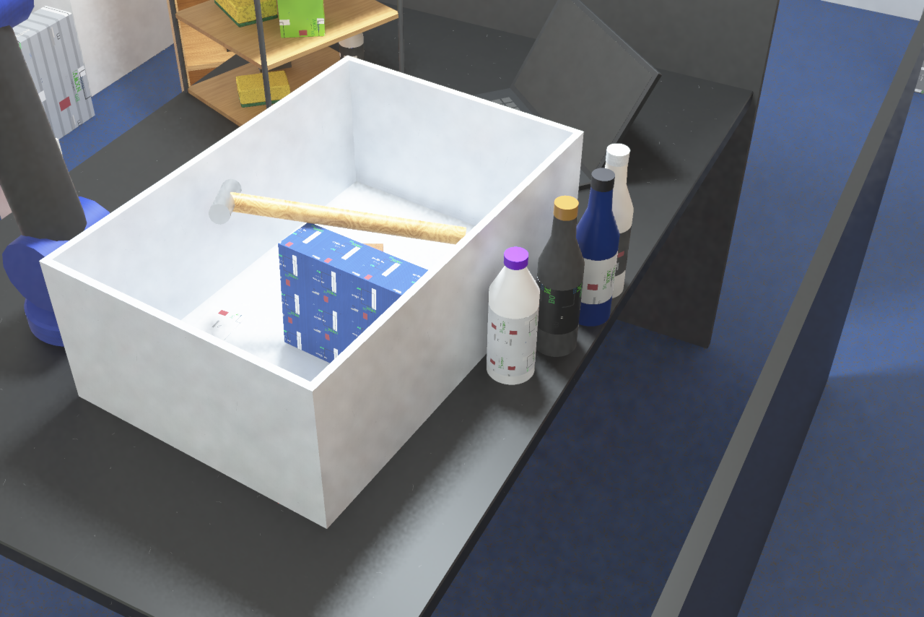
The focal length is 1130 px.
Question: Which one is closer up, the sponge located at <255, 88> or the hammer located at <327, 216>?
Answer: The hammer

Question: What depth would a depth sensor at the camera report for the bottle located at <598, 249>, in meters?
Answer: 1.49 meters

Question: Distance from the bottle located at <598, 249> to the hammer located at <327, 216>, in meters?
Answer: 0.36 meters

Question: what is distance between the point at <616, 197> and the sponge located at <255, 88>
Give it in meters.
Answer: 0.78 meters

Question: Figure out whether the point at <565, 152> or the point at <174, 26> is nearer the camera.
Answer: The point at <565, 152>

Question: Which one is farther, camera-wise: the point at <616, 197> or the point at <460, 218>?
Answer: The point at <460, 218>

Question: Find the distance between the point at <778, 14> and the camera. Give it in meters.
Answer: 3.75 meters

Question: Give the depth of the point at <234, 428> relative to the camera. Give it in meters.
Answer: 1.29 meters

